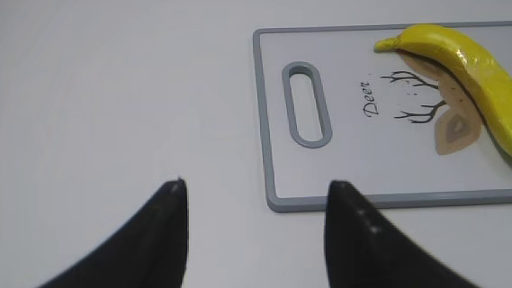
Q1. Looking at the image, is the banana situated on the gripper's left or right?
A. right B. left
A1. A

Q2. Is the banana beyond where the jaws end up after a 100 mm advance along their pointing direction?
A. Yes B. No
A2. A

